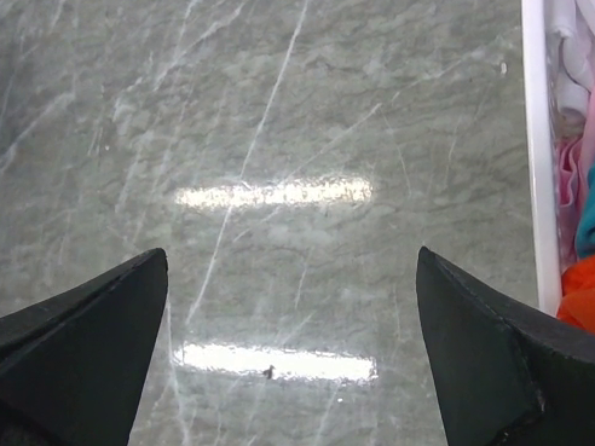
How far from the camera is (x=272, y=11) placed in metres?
0.37

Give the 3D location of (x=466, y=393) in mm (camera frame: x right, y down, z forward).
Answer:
(36, 37, 102)

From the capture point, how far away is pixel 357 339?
32.9cm

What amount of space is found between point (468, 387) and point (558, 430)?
0.03 m

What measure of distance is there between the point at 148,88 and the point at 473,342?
382mm

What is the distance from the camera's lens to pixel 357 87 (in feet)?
1.11

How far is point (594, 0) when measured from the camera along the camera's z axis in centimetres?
24.6

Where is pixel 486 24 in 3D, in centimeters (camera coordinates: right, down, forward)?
(12.7, -13.3, 30.9)

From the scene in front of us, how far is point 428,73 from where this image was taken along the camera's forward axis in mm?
322

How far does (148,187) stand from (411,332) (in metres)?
0.24

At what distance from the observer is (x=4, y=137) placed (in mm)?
474

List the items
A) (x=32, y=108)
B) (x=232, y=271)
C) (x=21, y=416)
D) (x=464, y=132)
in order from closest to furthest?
1. (x=21, y=416)
2. (x=464, y=132)
3. (x=232, y=271)
4. (x=32, y=108)

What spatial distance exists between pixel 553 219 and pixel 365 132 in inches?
6.10

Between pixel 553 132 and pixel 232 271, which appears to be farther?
pixel 232 271

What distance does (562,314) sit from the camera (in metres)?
0.20

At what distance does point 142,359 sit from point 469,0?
1.011ft

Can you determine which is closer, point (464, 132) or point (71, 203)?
point (464, 132)

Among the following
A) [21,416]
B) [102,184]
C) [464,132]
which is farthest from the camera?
[102,184]

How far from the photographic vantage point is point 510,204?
0.975 feet

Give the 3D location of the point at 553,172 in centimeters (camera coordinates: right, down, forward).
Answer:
(11.7, -2.3, 21.2)

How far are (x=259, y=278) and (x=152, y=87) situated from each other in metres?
0.19

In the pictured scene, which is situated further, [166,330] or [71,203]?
[71,203]

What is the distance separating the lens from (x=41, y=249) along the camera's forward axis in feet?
1.46
